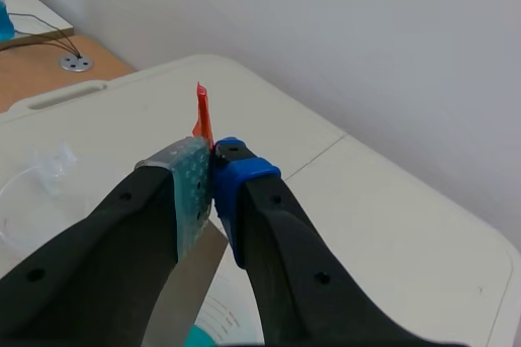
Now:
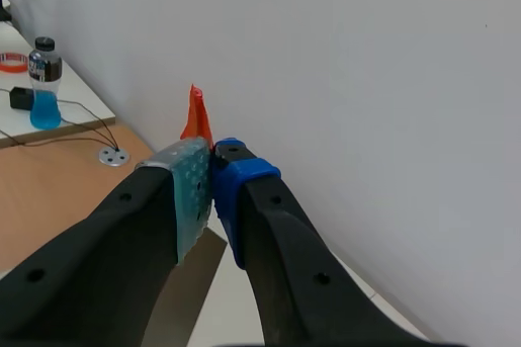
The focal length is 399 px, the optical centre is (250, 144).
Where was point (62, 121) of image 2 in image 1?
[16, 33]
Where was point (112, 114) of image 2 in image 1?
[70, 26]
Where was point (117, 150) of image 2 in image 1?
[80, 57]
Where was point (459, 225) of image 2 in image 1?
[422, 55]
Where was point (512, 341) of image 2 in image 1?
[474, 160]
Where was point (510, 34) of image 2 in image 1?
out of view
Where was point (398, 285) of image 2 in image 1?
[368, 134]
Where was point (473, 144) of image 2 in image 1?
out of view
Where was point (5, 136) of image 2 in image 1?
out of view
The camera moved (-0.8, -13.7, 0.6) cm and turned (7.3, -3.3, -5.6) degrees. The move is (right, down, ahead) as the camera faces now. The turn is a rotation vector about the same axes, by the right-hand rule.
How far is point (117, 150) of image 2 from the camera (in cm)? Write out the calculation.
Same point in image 1: (80, 57)
Lens distortion: small
With the camera's turn undone = (80, 57) rotated by (-7.3, 3.3, 5.6) degrees = (116, 96)
Shift in y = 96 - 150 = -54 px
Pixels from centre = 96 - 144 = -48 px
Depth = (focal length * move down - pixels from centre * move ahead) / shift = (399 * (-13.7) - (-48) * 0.6) / (-54) = (-5466.3 - (-28.8)) / (-54) = -5437.5 / (-54) = 100.7 cm
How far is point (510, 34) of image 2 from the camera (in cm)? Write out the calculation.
Same point in image 1: out of view, so can't triangulate
Estimated depth ~ 44.0 cm
